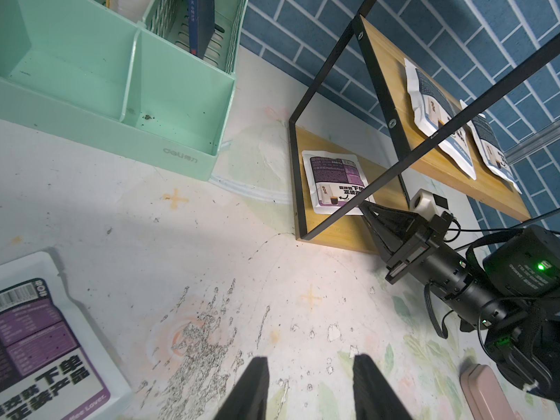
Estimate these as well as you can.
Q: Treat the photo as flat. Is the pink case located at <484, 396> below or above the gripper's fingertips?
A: In the photo, the pink case located at <484, 396> is below the gripper's fingertips.
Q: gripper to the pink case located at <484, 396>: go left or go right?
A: Right.
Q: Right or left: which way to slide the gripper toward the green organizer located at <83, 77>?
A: Easy: left.
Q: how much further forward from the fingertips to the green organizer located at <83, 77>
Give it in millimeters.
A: Close to 193 millimeters.
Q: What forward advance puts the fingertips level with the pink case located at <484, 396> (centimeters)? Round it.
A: I'd say 15 centimeters.
